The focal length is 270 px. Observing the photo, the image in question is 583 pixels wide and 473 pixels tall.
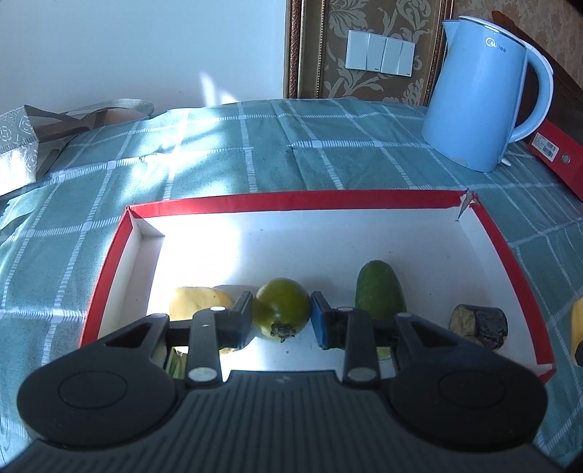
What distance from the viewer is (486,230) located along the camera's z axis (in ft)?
0.65

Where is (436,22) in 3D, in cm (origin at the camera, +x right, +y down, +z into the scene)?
(36.3, -49.3, 41.8)

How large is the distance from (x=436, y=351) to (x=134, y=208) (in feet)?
0.71

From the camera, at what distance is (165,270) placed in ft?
0.63

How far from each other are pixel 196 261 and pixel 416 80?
25.38 inches

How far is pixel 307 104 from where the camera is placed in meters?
0.45

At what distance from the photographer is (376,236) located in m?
0.22

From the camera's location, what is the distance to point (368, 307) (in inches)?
5.89

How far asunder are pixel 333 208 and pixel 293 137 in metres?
0.17

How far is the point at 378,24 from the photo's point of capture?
424 millimetres

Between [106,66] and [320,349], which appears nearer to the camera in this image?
[320,349]

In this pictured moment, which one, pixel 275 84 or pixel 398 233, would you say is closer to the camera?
pixel 398 233

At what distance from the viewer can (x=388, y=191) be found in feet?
0.71

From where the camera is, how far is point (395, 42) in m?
0.45

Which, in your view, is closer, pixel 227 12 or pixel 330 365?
pixel 330 365

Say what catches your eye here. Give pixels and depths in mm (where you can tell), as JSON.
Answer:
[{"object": "red-rimmed white tray", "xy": [292, 202], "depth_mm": 212}, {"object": "green tomato", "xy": [282, 307], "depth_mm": 131}, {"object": "silver paper bag", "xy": [22, 146]}]

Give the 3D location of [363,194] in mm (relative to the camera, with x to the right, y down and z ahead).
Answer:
(66, -30, 214)

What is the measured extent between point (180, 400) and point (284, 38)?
0.56 m
